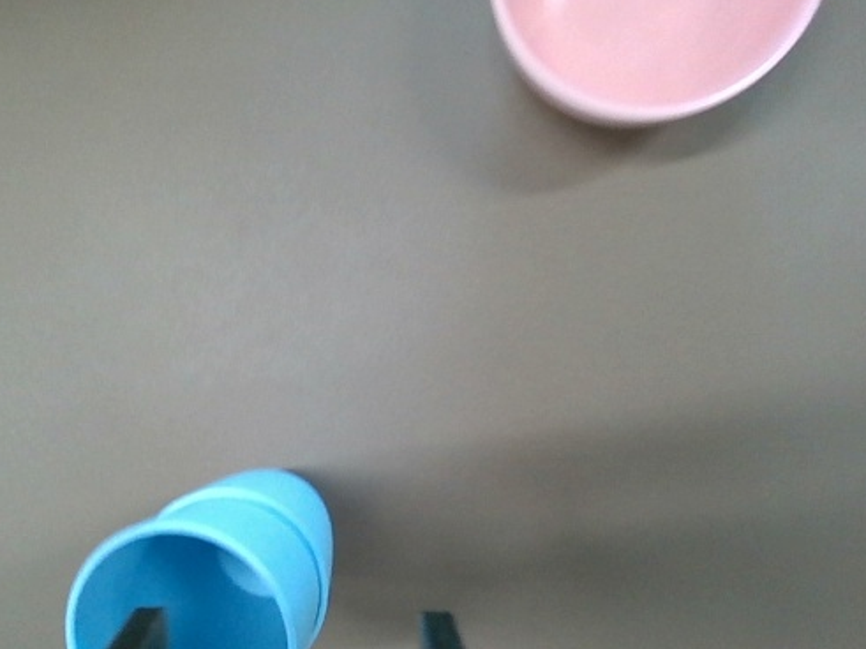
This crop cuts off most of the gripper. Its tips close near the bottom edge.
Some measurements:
Is the pink bowl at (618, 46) on the gripper's right or left side? Tell me briefly. That's right.
Quick check: fingertips to the pink bowl, along the approach axis, how far? Tell me briefly. Still 18.3 centimeters.
